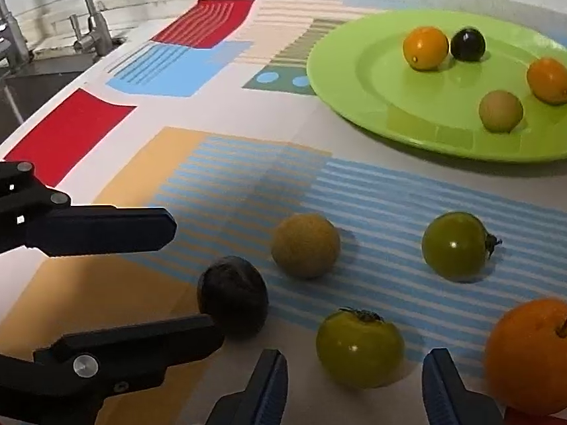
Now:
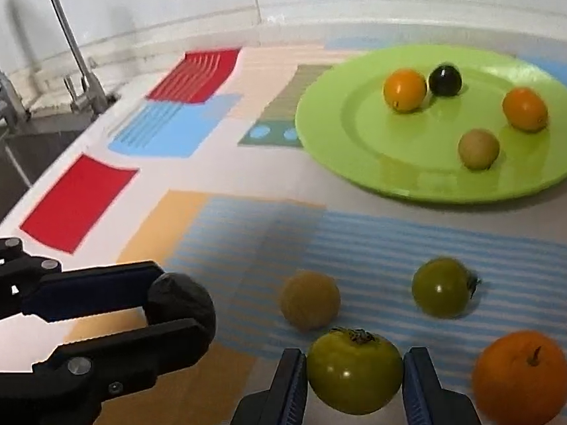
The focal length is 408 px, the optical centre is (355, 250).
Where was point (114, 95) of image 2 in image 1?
[121, 38]
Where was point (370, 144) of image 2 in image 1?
[385, 96]
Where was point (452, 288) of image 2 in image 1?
[467, 246]
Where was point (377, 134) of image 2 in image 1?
[393, 87]
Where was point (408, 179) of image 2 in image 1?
[424, 131]
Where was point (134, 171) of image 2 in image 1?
[131, 108]
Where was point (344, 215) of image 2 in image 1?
[350, 163]
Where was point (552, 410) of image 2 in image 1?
out of view
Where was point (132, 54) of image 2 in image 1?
out of view
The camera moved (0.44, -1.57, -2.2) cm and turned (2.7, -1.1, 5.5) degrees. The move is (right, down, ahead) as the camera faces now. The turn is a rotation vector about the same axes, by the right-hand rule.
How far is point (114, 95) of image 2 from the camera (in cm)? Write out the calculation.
Same point in image 1: (121, 38)
Lens distortion: too large to triangulate
Depth: about 44.3 cm
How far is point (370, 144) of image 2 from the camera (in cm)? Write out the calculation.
Same point in image 1: (385, 96)
Lens distortion: too large to triangulate
Depth: about 27.5 cm
